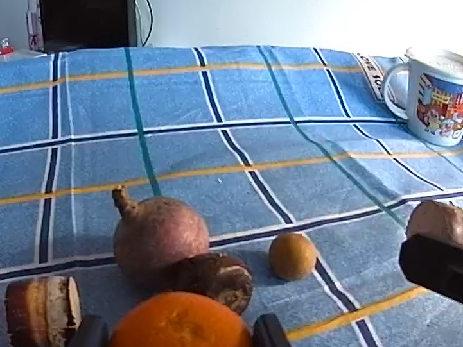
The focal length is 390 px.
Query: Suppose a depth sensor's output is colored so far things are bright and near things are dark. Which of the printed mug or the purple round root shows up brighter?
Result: the printed mug
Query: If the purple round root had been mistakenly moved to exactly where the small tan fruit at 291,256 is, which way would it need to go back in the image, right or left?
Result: left
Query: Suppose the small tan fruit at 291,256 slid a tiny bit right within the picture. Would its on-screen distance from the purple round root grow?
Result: yes
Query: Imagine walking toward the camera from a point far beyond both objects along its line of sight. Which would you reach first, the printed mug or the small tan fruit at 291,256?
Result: the printed mug
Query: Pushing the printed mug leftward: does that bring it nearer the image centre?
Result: yes
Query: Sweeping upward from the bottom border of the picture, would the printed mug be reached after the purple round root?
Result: yes
